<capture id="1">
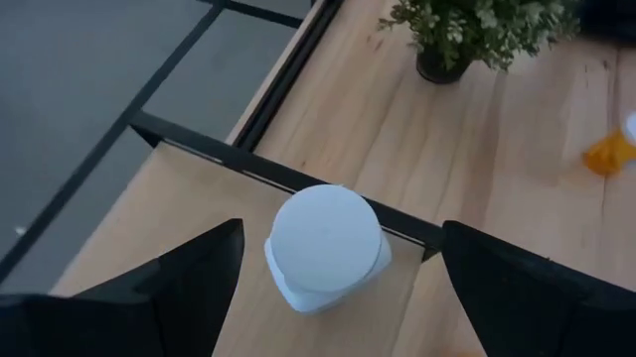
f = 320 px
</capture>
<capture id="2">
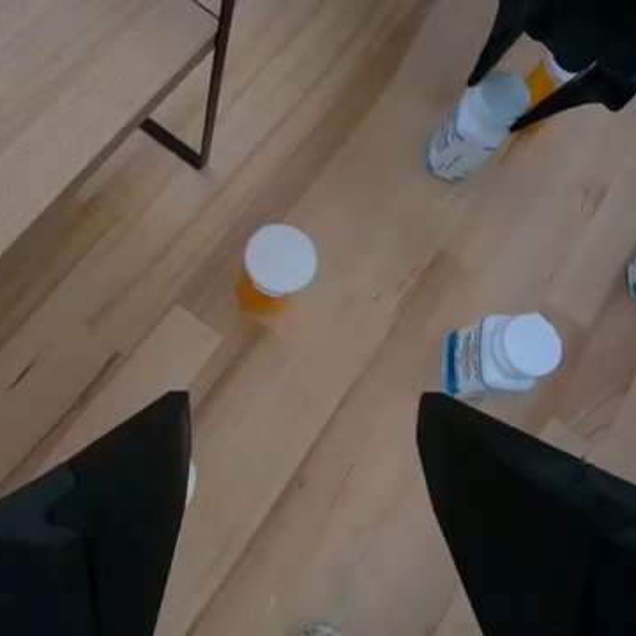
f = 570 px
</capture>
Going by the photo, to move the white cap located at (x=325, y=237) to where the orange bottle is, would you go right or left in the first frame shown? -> right
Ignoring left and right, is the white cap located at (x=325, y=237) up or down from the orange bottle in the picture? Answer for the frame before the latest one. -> down
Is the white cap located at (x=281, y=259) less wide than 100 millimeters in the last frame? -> yes
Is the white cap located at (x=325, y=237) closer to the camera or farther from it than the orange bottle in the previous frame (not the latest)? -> closer
